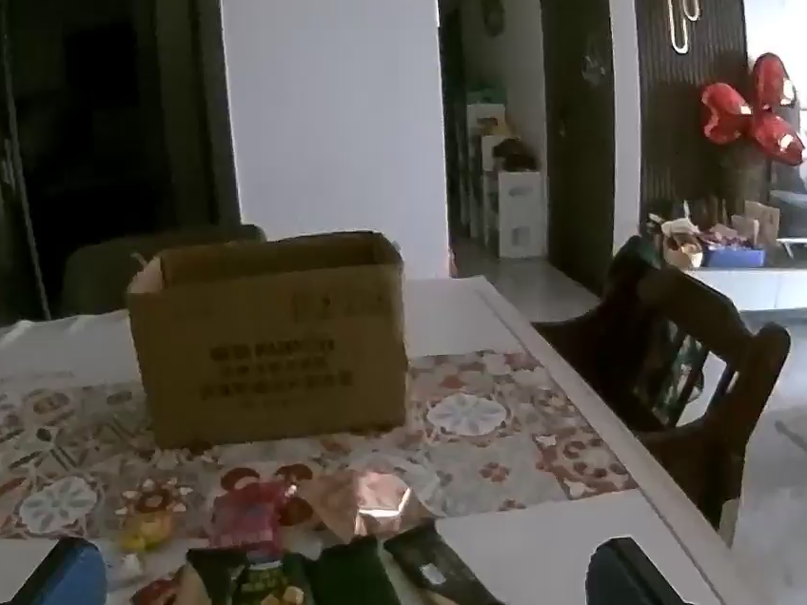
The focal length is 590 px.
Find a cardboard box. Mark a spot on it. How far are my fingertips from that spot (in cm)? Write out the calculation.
Where the fingertips would meet: pixel (351, 527), depth: about 12.9 cm
Cardboard box: pixel (277, 340), depth: about 47.4 cm
Forward = object depth - fingertip depth = 47.4 - 12.9 = 34.5 cm
Right of the fingertips: about -5.8 cm
Down from the fingertips: about -5.7 cm
Straight-line distance = sqrt(forward^2 + right^2 + down^2) = sqrt(34.5^2 + (-5.8)^2 + (-5.7)^2) = 35.4 cm
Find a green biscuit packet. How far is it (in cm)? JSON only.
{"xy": [356, 601], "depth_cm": 32.2}
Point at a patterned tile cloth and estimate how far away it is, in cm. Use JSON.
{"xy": [49, 464], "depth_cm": 49.7}
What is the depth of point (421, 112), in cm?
152.6
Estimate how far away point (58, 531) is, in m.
0.408
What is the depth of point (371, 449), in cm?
49.4
